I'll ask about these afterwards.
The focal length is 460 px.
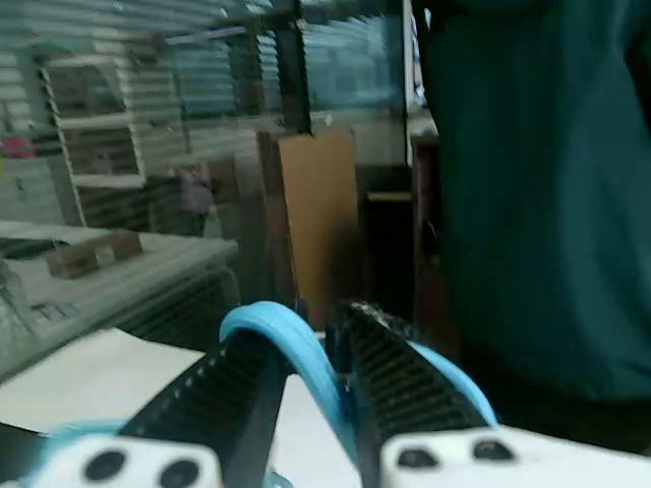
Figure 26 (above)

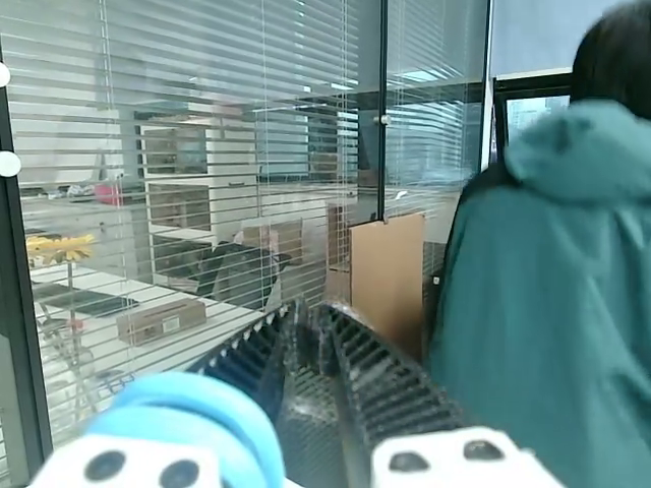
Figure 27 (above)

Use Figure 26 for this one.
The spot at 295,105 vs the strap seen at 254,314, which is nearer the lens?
the strap seen at 254,314
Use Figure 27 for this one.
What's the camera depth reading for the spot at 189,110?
approximately 81.6 centimetres
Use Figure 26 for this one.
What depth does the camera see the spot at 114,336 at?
approximately 77.9 centimetres
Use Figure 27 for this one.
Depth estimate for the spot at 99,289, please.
approximately 73.1 centimetres
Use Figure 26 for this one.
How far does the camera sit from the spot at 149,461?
approximately 7.1 centimetres
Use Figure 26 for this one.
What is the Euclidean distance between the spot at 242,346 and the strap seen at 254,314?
approximately 0.9 centimetres
